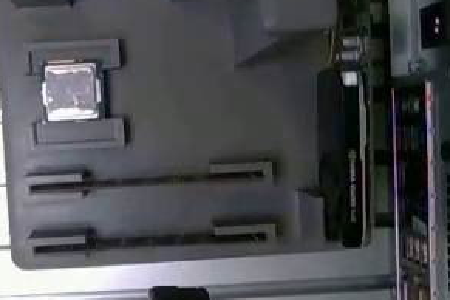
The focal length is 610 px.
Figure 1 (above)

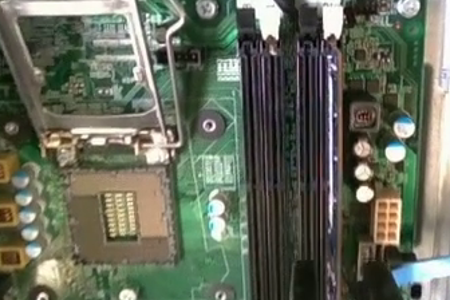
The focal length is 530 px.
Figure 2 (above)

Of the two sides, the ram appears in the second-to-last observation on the left.
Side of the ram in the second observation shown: right.
